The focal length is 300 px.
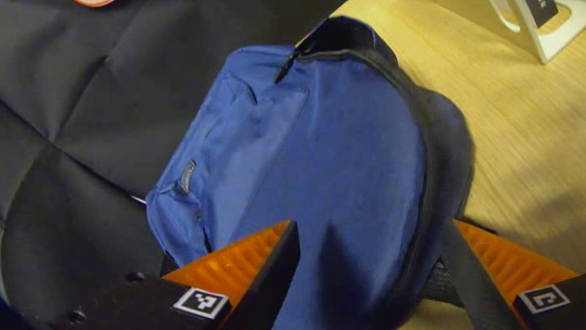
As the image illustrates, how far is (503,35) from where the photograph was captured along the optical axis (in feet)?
0.61

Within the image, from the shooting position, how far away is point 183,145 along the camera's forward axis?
0.45m

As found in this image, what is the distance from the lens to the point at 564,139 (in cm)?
13.0

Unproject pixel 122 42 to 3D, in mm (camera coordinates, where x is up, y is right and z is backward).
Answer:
(281, -413, -550)

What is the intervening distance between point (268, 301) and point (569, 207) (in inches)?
6.62

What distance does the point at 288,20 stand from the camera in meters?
0.55

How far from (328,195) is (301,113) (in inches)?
4.07

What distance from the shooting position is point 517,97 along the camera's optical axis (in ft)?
0.56

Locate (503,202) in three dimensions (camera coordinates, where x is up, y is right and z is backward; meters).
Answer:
(-0.034, 0.129, -0.153)

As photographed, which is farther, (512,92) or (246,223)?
(246,223)

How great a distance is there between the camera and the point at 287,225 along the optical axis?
0.507 feet

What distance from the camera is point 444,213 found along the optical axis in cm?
15.7

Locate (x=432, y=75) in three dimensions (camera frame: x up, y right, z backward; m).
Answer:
(0.096, 0.134, -0.251)

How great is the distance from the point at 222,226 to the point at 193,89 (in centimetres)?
51.3

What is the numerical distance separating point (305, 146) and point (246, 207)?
0.09 meters

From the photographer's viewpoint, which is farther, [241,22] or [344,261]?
[241,22]

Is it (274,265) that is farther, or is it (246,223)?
(246,223)

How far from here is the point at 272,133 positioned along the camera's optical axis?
0.941ft

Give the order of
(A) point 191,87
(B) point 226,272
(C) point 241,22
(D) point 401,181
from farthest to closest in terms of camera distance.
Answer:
(A) point 191,87 → (C) point 241,22 → (D) point 401,181 → (B) point 226,272

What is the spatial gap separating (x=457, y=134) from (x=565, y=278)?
5.51 inches

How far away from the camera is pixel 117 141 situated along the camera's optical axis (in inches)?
26.37

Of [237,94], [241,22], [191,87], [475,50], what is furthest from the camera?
[191,87]

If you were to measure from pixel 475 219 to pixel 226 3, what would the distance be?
58.4 centimetres
